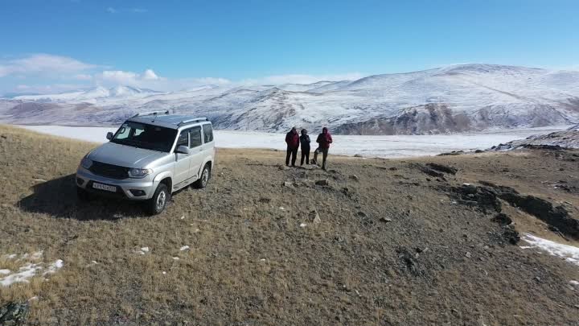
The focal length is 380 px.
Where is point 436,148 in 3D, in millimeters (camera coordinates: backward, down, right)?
(-75000, -2878, 29181)

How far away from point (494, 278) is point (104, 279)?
32.9ft

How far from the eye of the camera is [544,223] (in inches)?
699

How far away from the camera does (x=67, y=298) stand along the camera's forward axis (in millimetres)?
6574

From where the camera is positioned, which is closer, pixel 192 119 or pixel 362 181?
pixel 192 119

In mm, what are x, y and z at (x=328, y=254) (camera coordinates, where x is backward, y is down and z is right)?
(-10109, 2457, 1045)

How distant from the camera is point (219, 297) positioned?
747 cm

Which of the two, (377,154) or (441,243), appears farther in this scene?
(377,154)

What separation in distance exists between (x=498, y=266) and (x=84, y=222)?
11.8 m

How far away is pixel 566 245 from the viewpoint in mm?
15547

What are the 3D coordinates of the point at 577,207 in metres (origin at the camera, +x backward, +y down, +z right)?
(-21.02, 2.46, 16.06)

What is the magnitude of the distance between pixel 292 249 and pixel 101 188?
16.7 feet

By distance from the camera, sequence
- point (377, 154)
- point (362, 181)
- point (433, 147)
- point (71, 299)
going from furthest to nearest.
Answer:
1. point (433, 147)
2. point (377, 154)
3. point (362, 181)
4. point (71, 299)

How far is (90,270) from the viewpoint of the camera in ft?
24.6

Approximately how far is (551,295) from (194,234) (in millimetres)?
9948

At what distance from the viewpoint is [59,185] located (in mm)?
11492

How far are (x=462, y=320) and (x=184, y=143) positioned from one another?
8.62m

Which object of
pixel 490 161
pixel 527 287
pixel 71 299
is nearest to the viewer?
pixel 71 299

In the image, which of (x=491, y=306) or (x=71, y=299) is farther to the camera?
(x=491, y=306)

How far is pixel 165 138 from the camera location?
10.9 meters

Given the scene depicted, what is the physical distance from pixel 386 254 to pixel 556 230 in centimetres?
1148

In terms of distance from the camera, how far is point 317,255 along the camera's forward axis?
9961 mm

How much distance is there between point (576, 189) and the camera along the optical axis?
2478cm
